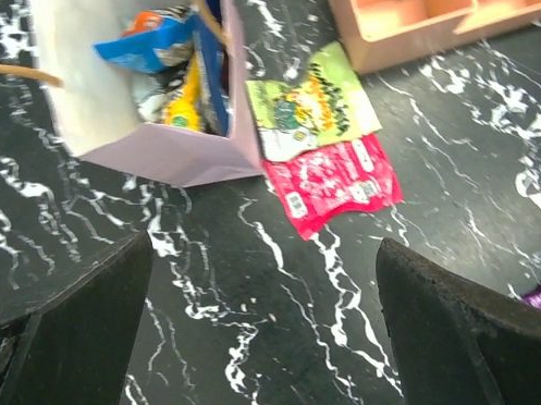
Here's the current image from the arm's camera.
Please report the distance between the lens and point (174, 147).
Around 23.5 cm

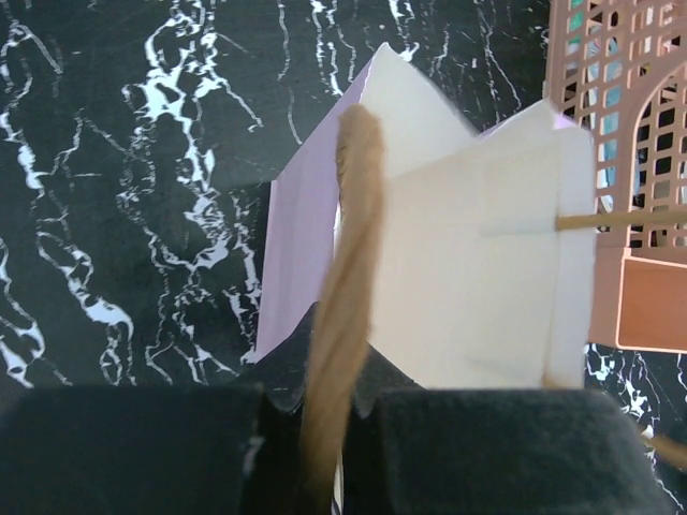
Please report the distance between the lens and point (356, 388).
Around 7.6 cm

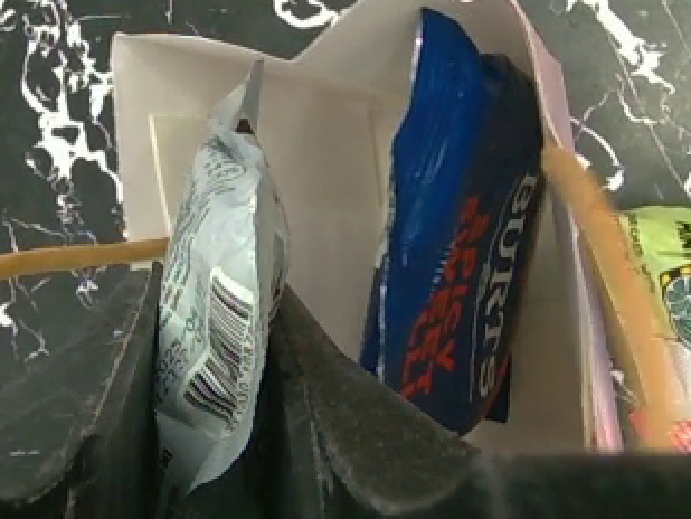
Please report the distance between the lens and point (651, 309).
Around 31.9 cm

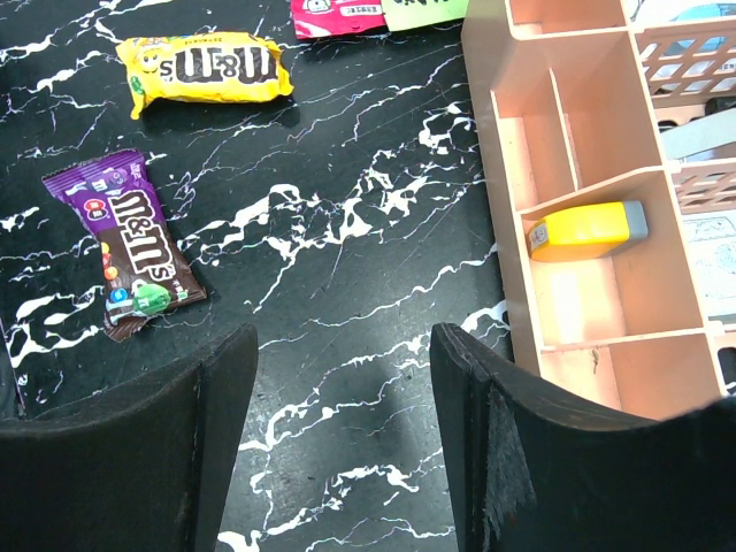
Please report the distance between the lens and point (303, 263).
Around 30.1 cm

